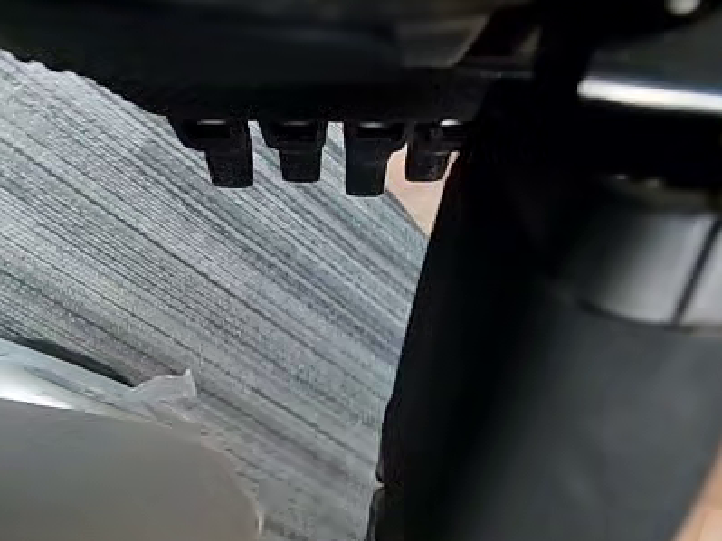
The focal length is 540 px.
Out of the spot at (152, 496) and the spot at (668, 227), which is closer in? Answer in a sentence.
That would be the spot at (668, 227).
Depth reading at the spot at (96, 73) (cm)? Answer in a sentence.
The camera is 6.2 cm from the spot at (96, 73).
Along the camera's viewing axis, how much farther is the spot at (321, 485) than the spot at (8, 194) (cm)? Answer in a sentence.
It's 11.3 cm deeper.
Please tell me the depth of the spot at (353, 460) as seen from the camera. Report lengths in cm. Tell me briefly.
54.5 cm from the camera.
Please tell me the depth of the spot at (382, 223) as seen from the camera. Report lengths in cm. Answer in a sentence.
The depth is 58.2 cm.
